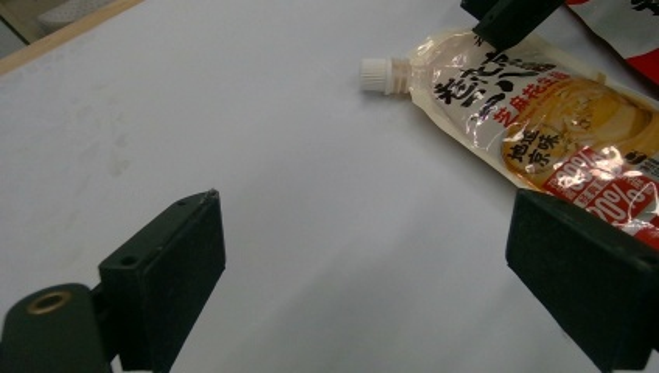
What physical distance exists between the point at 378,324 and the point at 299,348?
0.03 metres

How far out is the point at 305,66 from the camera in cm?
22.1

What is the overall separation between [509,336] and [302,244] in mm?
87

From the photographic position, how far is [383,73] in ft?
0.60

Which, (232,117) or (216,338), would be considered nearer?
(216,338)

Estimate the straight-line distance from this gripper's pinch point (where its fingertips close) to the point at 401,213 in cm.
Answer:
4.5

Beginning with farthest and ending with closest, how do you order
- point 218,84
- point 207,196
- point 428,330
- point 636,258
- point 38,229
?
point 218,84 > point 38,229 > point 428,330 > point 207,196 > point 636,258

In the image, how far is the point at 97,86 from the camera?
0.25 meters

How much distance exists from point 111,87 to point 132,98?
28 mm

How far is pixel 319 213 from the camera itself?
0.16 meters

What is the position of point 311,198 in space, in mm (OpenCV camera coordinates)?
(-9, 6, 165)

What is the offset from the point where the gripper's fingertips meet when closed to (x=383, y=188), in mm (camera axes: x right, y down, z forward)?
(16, -6, 48)

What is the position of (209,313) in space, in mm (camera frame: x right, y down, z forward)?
(-51, 53, 142)

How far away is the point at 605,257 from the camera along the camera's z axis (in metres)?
0.06

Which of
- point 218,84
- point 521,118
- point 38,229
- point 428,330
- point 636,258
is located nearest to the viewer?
point 636,258

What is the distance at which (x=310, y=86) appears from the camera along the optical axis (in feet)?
0.69

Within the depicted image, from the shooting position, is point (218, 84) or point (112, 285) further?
point (218, 84)

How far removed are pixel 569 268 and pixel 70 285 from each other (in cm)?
10.2

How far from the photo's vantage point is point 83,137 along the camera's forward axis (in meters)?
0.22

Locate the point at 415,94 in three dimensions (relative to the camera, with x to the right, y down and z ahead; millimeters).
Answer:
(45, -48, 177)

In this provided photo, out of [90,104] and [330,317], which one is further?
[90,104]

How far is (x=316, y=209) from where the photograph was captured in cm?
16.1

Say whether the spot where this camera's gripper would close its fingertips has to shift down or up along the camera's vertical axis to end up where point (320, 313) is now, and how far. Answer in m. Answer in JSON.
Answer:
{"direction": "down", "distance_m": 0.043}

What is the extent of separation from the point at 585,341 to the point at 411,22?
8.41 inches

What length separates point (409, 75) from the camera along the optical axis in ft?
0.60

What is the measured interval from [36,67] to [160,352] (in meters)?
0.32

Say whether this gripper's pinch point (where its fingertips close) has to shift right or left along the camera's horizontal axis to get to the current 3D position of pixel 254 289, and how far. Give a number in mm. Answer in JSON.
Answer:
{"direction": "left", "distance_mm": 42}
